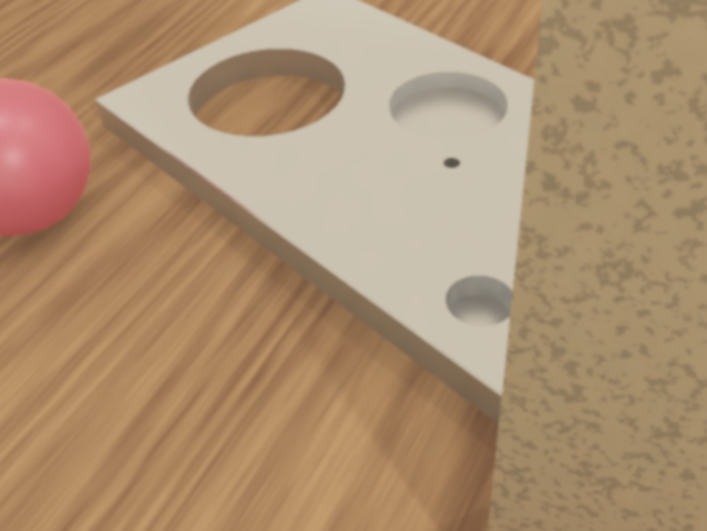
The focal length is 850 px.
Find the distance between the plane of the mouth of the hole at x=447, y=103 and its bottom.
Approx. 0.6 centimeters.
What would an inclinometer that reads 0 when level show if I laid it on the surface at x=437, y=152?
Approx. 1 deg.
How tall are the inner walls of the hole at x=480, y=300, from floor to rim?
Approx. 0.7 centimeters.
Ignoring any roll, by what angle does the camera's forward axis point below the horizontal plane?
Approx. 45 deg.
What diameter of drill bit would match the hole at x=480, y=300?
Approx. 1.6 centimeters.
